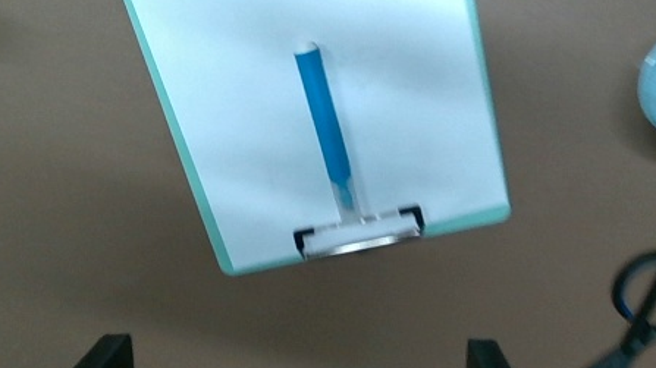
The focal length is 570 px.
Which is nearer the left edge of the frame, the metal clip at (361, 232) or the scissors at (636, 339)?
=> The metal clip.
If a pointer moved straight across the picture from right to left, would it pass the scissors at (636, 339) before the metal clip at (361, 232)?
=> Yes.
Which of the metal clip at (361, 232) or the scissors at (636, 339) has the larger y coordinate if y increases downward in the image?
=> The scissors.
